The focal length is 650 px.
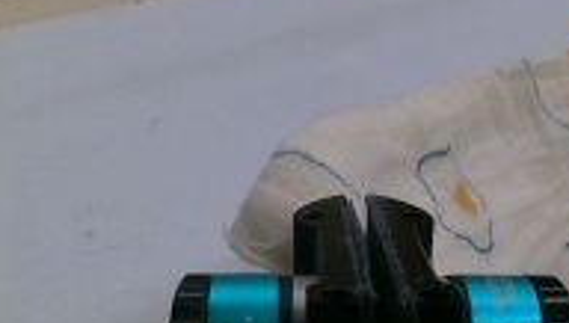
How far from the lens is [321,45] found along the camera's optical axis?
1.036 ft

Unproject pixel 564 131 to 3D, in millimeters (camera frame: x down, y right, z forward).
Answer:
(-9, 87, 200)

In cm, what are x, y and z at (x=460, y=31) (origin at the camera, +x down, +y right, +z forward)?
(-6.7, 9.2, 34.2)

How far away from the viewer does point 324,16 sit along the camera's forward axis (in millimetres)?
338

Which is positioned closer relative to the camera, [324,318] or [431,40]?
[324,318]

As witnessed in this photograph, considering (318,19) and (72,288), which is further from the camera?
(318,19)

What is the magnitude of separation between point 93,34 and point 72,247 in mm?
131

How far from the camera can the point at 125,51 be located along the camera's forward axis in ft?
0.97

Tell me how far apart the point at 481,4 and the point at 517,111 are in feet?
0.63

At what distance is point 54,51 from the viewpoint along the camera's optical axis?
0.947 feet

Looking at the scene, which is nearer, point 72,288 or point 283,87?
point 72,288

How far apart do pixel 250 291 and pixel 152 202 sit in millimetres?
145

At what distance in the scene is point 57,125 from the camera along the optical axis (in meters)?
0.25

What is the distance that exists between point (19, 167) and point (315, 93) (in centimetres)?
12.5

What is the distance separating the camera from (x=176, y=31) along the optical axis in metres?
0.31

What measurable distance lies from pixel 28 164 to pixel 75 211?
0.101ft

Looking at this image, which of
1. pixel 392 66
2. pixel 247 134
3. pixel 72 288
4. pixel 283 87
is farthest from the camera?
pixel 392 66

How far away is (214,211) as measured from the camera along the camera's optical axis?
224mm

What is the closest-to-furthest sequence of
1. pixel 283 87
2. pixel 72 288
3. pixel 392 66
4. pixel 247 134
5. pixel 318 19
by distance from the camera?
pixel 72 288 → pixel 247 134 → pixel 283 87 → pixel 392 66 → pixel 318 19

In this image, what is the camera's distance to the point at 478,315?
0.08 m

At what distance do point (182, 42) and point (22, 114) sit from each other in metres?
0.08

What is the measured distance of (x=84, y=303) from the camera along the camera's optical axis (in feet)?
0.62

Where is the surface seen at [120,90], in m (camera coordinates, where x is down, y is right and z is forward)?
(-0.029, -0.068, 0.272)
